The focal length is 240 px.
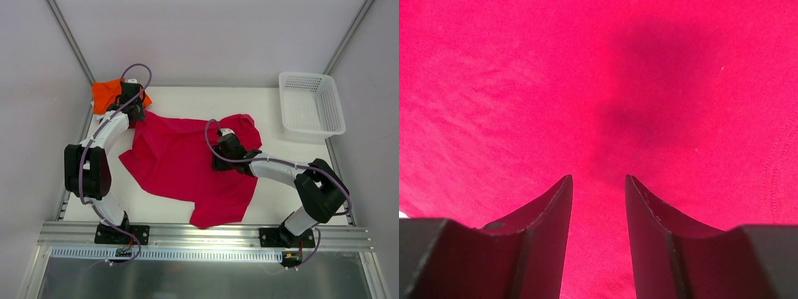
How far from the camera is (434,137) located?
0.214 meters

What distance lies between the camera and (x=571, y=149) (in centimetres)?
18.1

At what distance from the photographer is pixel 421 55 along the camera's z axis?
198 mm

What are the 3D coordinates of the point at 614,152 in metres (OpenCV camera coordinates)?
(0.011, 0.000, 0.173)

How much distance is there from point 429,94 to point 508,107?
7.8 cm

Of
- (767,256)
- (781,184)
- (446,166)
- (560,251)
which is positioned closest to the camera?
(767,256)

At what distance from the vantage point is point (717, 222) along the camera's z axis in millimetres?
165

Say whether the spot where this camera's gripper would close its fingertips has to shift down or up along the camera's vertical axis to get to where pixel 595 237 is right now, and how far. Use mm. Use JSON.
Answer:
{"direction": "down", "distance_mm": 50}

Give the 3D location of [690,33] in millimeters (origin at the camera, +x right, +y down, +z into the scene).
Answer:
(54, -71, 144)

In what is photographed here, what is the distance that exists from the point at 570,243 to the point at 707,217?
0.109m

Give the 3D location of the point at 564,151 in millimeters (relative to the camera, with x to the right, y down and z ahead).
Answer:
(-26, 0, 183)

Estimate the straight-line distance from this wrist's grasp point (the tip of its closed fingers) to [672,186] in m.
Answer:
0.056

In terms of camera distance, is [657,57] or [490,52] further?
[490,52]

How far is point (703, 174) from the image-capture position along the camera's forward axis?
161 millimetres

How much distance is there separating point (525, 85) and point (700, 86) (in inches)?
4.77

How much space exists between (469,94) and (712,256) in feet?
0.678

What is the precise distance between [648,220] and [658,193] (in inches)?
3.73

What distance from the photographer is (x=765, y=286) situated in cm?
2.9

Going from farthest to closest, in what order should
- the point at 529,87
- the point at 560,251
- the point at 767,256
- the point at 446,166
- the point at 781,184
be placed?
the point at 446,166, the point at 529,87, the point at 781,184, the point at 560,251, the point at 767,256

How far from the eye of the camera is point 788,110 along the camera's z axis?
139 mm

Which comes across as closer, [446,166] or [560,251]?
[560,251]

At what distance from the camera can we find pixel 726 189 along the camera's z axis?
15.9 centimetres

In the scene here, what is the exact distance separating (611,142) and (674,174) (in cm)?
4.8

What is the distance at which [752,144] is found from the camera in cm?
14.9

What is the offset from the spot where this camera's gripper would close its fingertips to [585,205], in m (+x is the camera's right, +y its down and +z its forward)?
(-0.010, 0.023, 0.039)

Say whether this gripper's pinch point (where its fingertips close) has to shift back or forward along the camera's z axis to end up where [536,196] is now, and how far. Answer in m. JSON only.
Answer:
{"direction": "forward", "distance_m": 0.050}

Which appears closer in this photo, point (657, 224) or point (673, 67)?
point (657, 224)
